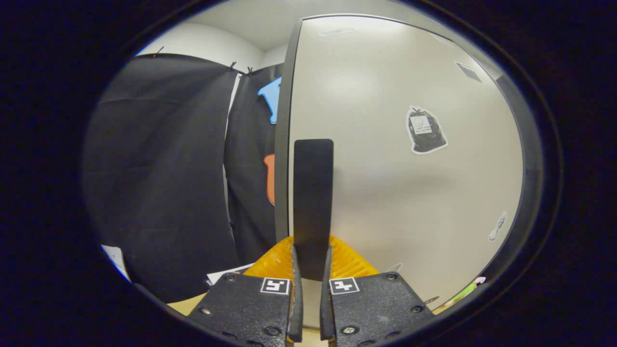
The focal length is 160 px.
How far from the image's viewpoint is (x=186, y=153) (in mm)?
626

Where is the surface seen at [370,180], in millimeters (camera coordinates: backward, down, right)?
(-130, 4, 55)

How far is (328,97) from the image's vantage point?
5.52 inches

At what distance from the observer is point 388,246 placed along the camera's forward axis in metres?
0.127

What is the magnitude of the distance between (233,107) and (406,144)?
1004 millimetres

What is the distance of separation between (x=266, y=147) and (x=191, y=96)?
66.5 centimetres

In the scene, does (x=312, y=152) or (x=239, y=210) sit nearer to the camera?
(x=312, y=152)

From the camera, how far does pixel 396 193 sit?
122 millimetres

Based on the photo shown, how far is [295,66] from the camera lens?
0.503 feet

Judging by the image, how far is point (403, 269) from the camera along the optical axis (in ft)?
0.397

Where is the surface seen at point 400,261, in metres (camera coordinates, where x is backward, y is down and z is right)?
(-0.122, 0.104, 0.099)

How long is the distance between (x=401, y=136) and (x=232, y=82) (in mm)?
1091

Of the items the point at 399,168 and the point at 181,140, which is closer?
the point at 399,168

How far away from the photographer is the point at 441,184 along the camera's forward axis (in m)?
0.106

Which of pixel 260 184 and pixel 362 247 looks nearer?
pixel 362 247

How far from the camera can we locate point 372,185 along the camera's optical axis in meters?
0.130

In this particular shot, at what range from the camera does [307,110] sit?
151 millimetres

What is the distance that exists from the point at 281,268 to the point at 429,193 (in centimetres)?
14.1

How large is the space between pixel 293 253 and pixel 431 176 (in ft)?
0.468

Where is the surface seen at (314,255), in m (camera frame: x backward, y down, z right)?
(-0.118, 0.076, 0.004)

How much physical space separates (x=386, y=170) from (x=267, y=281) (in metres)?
0.129
